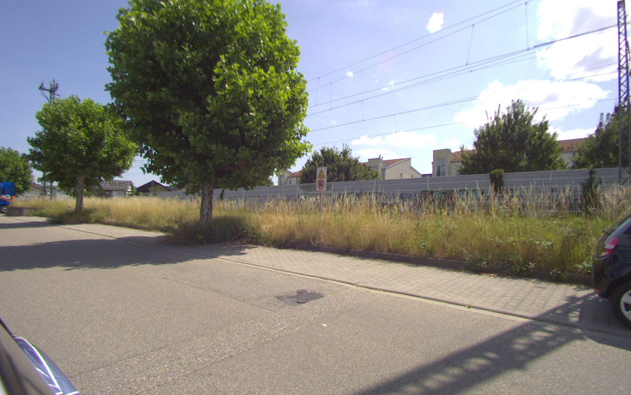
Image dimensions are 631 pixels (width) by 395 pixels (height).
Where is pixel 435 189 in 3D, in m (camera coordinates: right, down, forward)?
(9.54, -0.60, 26.70)

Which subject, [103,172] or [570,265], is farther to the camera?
[103,172]

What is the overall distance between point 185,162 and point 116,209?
1641 centimetres

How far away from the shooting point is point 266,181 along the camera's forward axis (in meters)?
12.4

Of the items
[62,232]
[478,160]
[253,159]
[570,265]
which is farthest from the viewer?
[478,160]

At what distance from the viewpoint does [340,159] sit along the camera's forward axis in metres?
39.6

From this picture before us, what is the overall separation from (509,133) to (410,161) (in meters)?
33.7

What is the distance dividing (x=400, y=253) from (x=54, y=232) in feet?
58.5

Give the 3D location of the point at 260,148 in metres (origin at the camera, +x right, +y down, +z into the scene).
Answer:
(-1.79, -1.53, 10.71)

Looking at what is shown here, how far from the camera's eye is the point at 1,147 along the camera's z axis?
46.7 m

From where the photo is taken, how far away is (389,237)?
876 centimetres

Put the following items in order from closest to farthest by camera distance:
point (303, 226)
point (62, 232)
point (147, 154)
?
1. point (303, 226)
2. point (147, 154)
3. point (62, 232)

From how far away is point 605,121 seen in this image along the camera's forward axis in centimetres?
2192

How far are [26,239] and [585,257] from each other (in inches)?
749

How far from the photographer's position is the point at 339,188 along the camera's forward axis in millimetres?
33154

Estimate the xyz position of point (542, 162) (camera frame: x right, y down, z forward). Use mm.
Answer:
(16638, -2517, 24754)

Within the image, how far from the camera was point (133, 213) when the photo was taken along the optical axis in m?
20.9

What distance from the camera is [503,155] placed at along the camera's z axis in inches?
967

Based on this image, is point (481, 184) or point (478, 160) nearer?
point (481, 184)

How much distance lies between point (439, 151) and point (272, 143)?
132 ft

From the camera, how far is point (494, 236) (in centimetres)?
735

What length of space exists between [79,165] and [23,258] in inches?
648

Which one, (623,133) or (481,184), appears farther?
(481,184)
